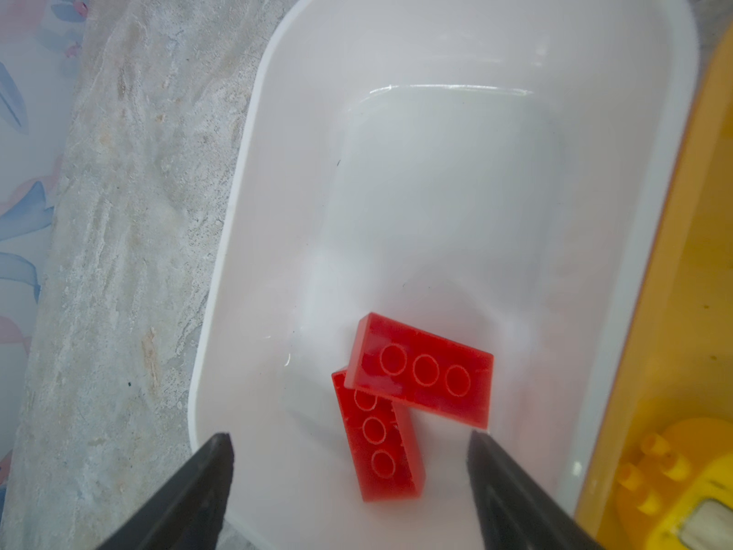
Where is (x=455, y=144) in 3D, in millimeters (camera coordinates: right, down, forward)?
(49, -68, 174)

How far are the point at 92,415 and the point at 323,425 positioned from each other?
10.14 inches

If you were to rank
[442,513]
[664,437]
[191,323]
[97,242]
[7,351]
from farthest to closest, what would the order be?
[7,351], [97,242], [191,323], [442,513], [664,437]

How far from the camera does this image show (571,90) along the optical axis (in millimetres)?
144

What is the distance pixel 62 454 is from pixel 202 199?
296 mm

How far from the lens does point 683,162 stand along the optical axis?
92 mm

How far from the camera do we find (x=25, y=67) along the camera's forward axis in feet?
1.054

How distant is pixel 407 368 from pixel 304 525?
8.9 centimetres

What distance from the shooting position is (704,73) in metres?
0.092

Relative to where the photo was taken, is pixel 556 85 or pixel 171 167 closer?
pixel 556 85

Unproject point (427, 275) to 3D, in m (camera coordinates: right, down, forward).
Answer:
(0.034, 0.000, 0.178)

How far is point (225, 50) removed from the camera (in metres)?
0.246

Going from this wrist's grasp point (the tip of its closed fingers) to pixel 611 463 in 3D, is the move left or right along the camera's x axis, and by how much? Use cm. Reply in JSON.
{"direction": "right", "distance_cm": 7.8}

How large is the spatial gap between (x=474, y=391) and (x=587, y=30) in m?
0.140

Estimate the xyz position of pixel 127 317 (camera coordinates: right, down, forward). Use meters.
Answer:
(-0.221, 0.036, 0.274)

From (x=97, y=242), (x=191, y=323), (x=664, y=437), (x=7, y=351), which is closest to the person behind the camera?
(x=664, y=437)

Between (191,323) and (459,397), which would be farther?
(191,323)

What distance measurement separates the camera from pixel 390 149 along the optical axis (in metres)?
0.188

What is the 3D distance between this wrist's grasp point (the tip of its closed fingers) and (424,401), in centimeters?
4.9

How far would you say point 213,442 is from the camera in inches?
3.36

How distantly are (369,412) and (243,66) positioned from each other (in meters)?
0.254

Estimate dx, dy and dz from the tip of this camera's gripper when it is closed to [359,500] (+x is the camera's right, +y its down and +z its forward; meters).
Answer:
(0.002, 0.065, 0.075)

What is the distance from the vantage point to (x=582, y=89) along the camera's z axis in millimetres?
139

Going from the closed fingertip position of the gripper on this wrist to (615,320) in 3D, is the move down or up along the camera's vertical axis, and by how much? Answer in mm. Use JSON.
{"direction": "up", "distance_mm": 38}

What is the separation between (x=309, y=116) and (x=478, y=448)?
0.174 metres

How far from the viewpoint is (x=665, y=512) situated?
0.115m

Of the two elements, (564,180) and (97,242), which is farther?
(97,242)
